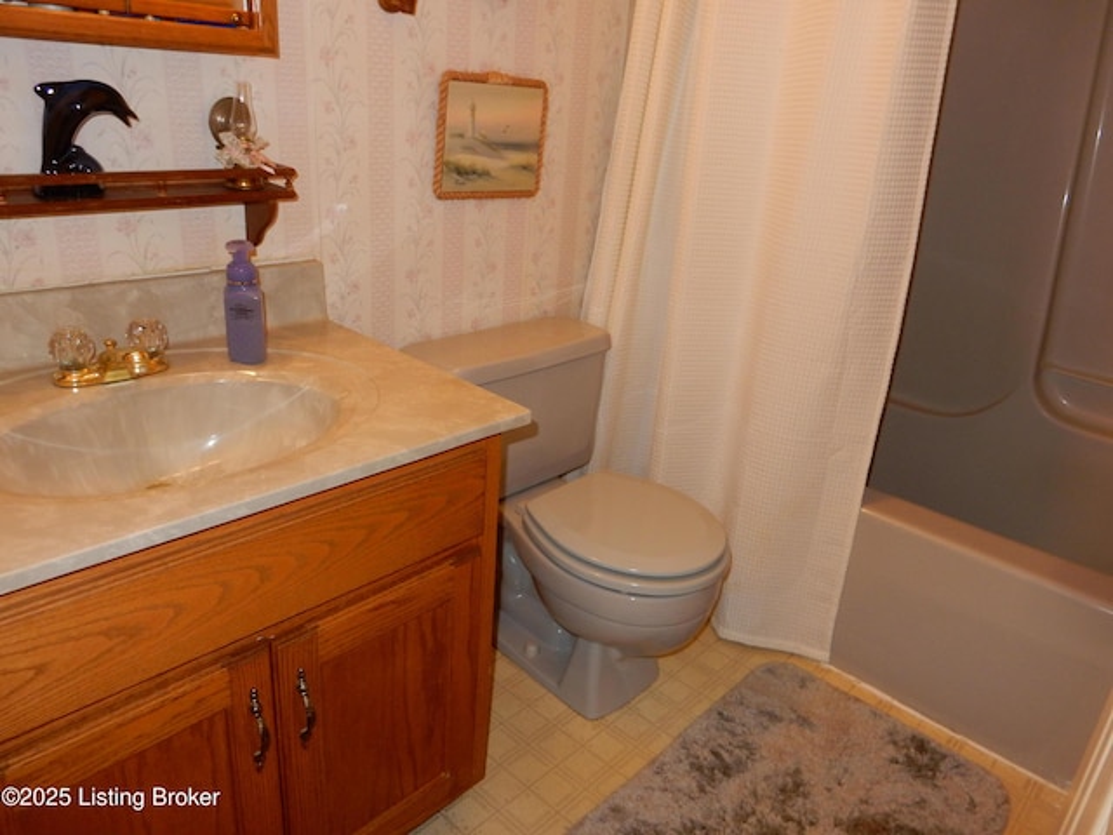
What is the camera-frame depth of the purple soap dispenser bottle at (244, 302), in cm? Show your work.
Edge pixels: (240, 239), (247, 366)
True size across the view ≈ 19.7 cm
Size in pixels = √((247 - 240)² + (366 - 239)²) = 127 px
Focal length ≈ 800 px
Distance = focal length · true size / size in pixels = 800 · 19.7 / 127 = 124.1 cm
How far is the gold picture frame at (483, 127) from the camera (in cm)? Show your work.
Edge pixels: (490, 72), (490, 199)
True size across the view ≈ 26.0 cm
Size in pixels = 199 - 72 = 127 px
Distance = focal length · true size / size in pixels = 800 · 26.0 / 127 = 163.8 cm
